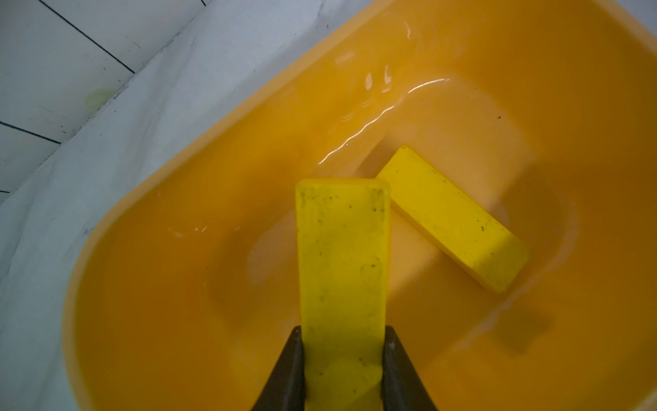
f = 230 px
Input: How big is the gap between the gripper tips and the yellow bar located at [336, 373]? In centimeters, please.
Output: The fingertips are 2.3 cm from the yellow bar located at [336, 373].
